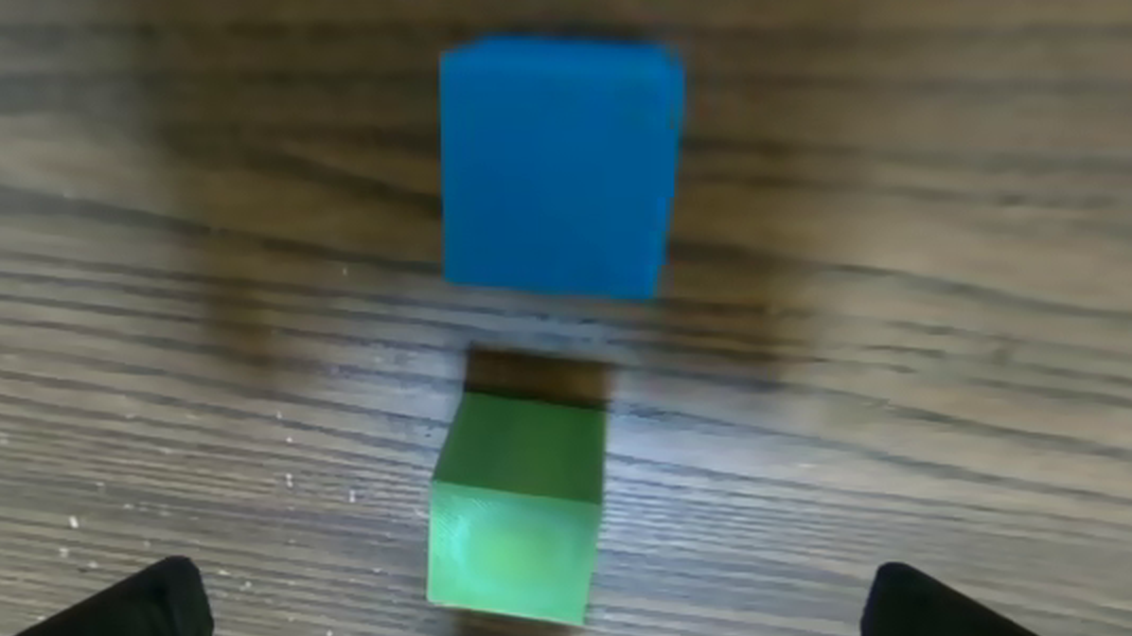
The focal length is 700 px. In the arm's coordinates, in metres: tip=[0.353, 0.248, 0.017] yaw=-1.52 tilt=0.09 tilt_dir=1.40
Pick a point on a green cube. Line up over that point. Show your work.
Green cube: at (518, 488)
Spot straight below the gripper: (542, 562)
Gap right in the image ≈ -0.003 m
Gap up in the image ≈ 0.012 m
Image right, in the arm's axes = (cos(yaw), sin(yaw)) = (cos(-1.52), sin(-1.52)) = (0.051, -0.999)
Image up, in the arm's axes = (-sin(yaw), cos(yaw)) = (0.999, 0.051)
Move = gap right · image right + gap up · image up = -0.003 · (0.051, -0.999) + 0.012 · (0.999, 0.051) = (0.012, 0.004) m
Target = tip + move = (0.353, 0.248) + (0.012, 0.004) = (0.365, 0.252) m
Distance to move = √(0.012² + 0.004²) = 0.013 m
Lined up to begin with (within 0.02 m)? 0.013 < 0.02, so yes
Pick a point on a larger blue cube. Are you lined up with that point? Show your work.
Larger blue cube: at (560, 107)
Spot straight below the gripper: (542, 562)
Gap right in the image ≈ 0.001 m
Gap up in the image ≈ 0.065 m
Image right, in the arm's axes = (cos(yaw), sin(yaw)) = (cos(-1.52), sin(-1.52)) = (0.051, -0.999)
Image up, in the arm's axes = (-sin(yaw), cos(yaw)) = (0.999, 0.051)
Move = gap right · image right + gap up · image up = 0.001 · (0.051, -0.999) + 0.065 · (0.999, 0.051) = (0.065, 0.002) m
Target = tip + move = (0.353, 0.248) + (0.065, 0.002) = (0.418, 0.250) m
Distance to move = √(0.065² + 0.002²) = 0.065 m
Lined up (within 0.02 m)? 0.065 ≥ 0.02, so no
